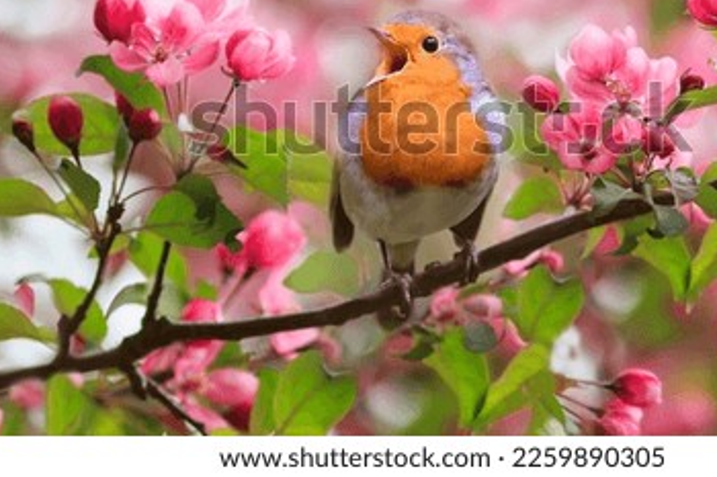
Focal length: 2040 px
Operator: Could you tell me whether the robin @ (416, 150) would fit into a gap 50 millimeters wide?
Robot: No.
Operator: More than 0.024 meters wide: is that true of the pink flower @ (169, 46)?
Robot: Yes.
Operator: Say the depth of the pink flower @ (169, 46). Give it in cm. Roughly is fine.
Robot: Its depth is about 73 centimeters.
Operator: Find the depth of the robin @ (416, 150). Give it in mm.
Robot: The camera is 805 millimeters from the robin @ (416, 150).
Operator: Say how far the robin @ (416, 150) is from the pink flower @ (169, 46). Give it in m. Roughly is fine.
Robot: It's about 0.12 meters.
